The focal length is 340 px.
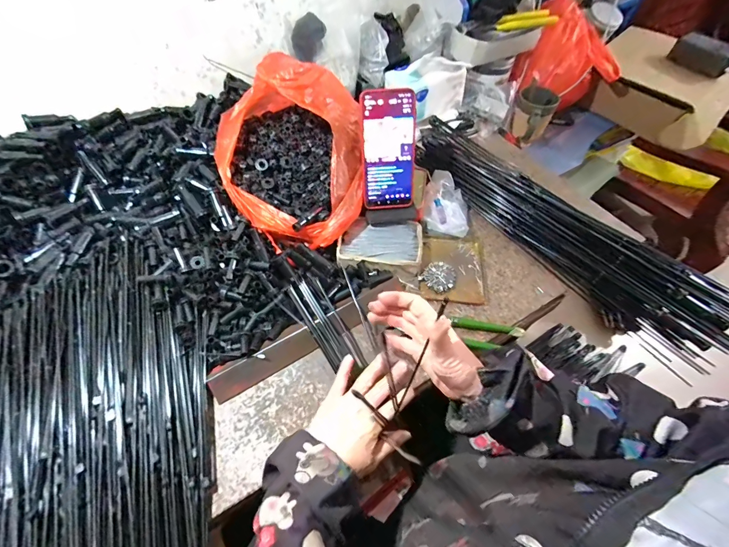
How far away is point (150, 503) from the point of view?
0.337 meters

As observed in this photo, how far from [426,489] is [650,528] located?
0.296 metres

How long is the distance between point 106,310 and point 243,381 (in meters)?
0.196

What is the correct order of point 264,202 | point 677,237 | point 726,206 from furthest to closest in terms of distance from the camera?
point 677,237 → point 726,206 → point 264,202

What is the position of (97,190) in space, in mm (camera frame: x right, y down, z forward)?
(-450, -141, 548)

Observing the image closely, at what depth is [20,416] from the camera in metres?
0.355

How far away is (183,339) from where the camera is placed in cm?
42.5

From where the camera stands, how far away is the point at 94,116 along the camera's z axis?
0.571 metres

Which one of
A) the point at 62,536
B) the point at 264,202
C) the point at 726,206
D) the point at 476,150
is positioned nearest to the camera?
the point at 62,536

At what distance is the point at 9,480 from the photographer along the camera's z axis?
0.328 m

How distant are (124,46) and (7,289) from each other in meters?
0.424

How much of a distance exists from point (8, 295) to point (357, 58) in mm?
688

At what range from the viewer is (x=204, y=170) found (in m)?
0.526

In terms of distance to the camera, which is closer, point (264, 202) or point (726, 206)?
point (264, 202)

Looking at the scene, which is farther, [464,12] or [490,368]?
[464,12]

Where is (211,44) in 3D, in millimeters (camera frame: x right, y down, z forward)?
(-283, -423, 601)

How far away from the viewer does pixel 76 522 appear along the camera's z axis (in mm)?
319

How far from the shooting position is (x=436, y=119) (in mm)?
701

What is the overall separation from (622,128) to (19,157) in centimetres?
128.6

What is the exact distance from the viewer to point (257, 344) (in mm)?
435

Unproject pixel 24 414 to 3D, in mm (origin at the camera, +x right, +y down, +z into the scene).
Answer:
(-370, 153, 355)

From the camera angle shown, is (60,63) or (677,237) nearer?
(60,63)

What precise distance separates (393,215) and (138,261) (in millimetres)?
375
